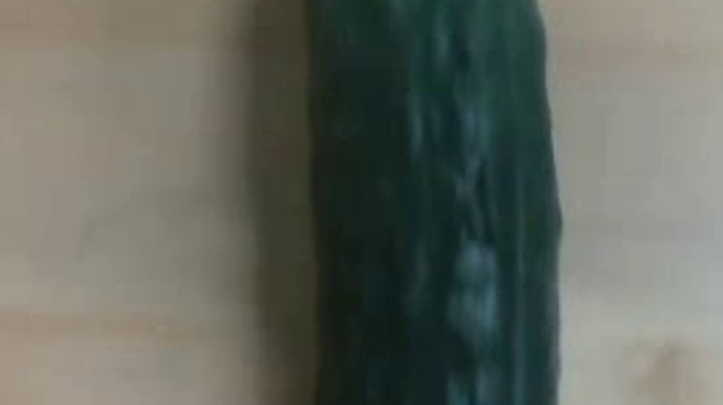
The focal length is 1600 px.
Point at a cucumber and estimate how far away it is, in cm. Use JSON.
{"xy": [430, 340], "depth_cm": 25.4}
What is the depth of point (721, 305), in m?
0.293
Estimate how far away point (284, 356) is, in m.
0.291
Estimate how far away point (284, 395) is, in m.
0.290
